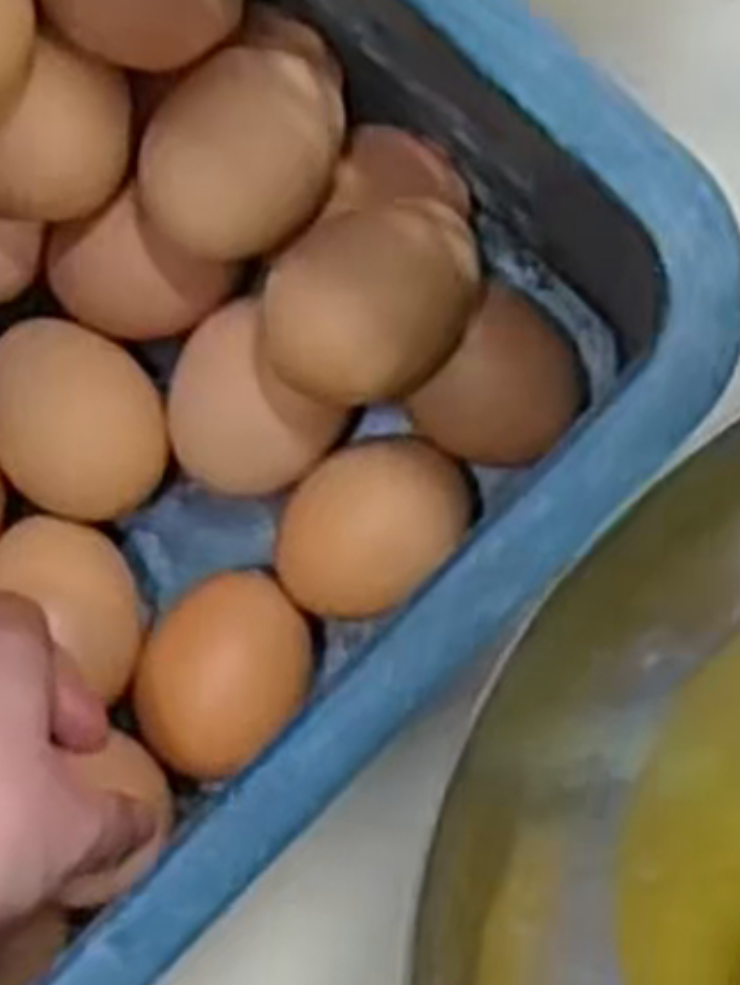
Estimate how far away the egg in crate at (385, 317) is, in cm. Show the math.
Edges: (260, 298), (479, 298)
Actual size ≈ 5.1 cm
Size in pixels = 479 − 260 = 219 px
Focal length ≈ 1790 px
Depth = focal length × actual size / size in pixels = 1790 × 5.1 / 219 = 41.7 cm
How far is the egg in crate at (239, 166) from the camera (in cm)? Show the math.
Edges: (236, 44), (236, 263)
Actual size ≈ 5.2 cm
Size in pixels = 263 − 44 = 219 px
Depth = focal length × actual size / size in pixels = 1790 × 5.2 / 219 = 42.5 cm
